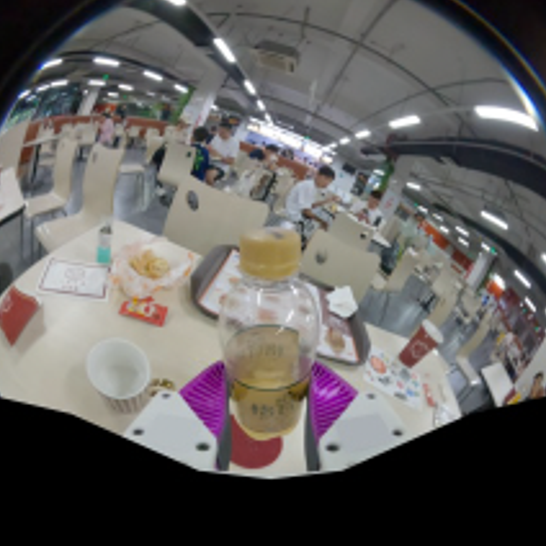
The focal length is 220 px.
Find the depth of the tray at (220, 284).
Estimated at 19.3 inches.
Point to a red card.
(142, 312)
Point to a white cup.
(117, 372)
